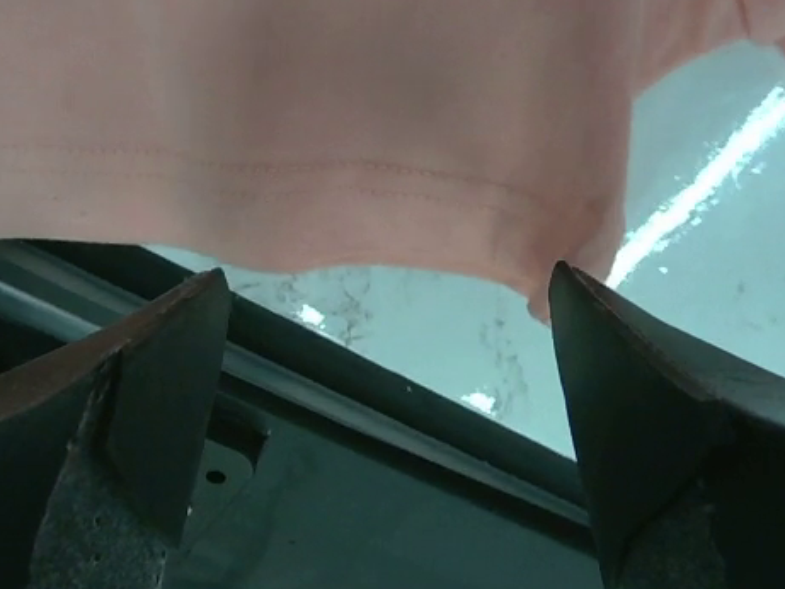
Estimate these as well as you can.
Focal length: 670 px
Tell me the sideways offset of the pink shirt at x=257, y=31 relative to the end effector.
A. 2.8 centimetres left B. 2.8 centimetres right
A. 2.8 centimetres left
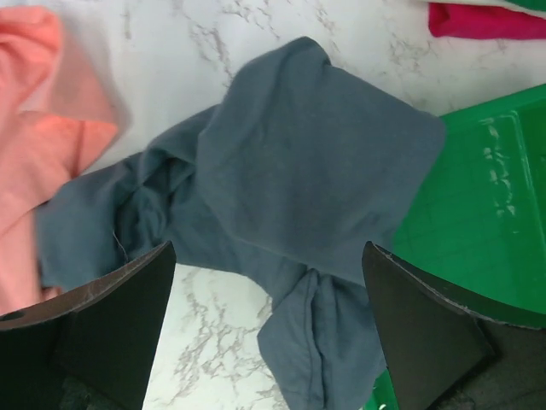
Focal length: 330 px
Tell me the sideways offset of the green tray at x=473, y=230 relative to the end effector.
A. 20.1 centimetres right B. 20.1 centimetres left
A. 20.1 centimetres right
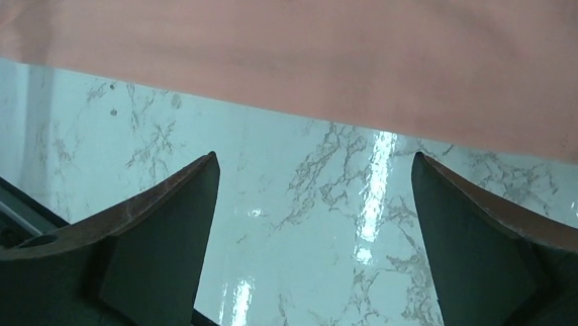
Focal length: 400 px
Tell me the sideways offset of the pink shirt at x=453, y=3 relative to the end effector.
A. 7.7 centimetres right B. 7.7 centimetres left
A. 7.7 centimetres right
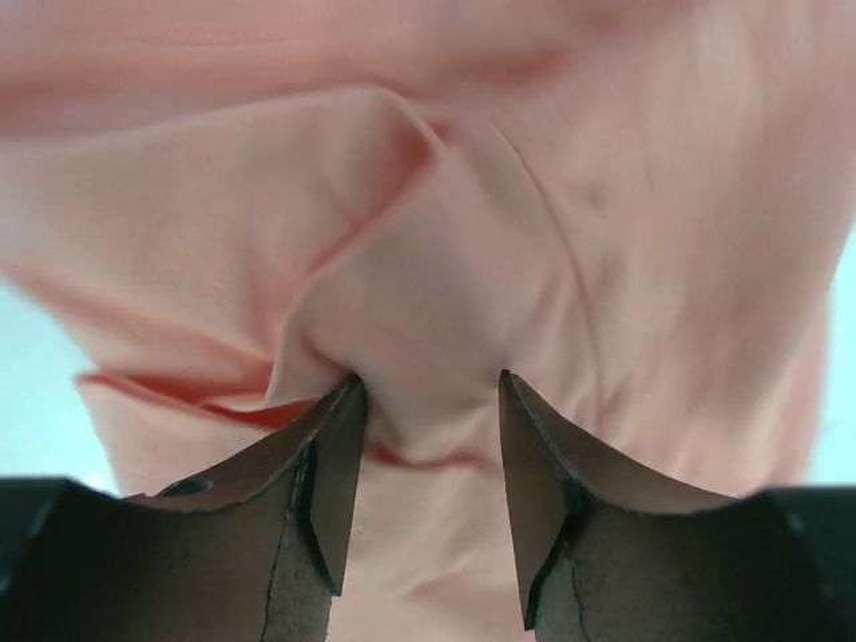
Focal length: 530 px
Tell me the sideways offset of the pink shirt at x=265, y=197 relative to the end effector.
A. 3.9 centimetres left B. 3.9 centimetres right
A. 3.9 centimetres left
